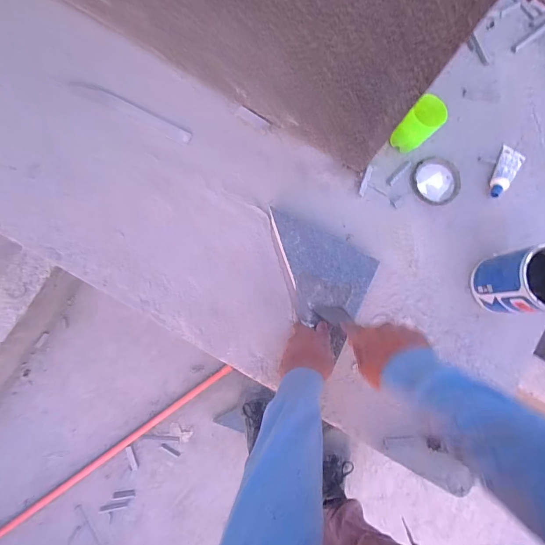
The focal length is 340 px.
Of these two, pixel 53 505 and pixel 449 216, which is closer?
pixel 449 216

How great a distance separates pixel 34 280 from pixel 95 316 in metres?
0.226

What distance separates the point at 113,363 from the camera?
3.716 feet

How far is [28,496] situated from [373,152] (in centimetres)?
138.1

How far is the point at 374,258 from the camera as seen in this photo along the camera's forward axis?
596 millimetres

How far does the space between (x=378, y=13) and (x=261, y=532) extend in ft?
1.595

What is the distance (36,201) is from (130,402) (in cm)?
77.2

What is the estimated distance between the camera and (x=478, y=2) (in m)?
0.286

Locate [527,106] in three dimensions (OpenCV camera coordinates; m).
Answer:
(0.505, -0.329, 0.677)

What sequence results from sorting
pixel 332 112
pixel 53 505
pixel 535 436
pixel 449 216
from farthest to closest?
pixel 53 505
pixel 449 216
pixel 332 112
pixel 535 436

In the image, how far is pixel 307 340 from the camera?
502 millimetres

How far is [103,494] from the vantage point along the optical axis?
104.3 cm

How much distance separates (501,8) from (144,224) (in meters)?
0.834

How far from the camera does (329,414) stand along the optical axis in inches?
22.00

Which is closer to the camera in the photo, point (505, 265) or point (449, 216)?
point (505, 265)

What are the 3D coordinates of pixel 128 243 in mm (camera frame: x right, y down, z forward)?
(-244, -49, 579)

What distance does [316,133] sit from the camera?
578mm

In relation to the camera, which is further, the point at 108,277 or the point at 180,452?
the point at 180,452

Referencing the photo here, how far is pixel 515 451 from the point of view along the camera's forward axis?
276 mm

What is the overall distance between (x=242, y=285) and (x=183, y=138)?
28.5 centimetres

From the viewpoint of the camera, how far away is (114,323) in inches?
44.49

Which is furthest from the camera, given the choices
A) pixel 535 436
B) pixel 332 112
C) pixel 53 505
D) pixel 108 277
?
pixel 53 505

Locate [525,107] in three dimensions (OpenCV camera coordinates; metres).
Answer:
(0.501, -0.326, 0.676)
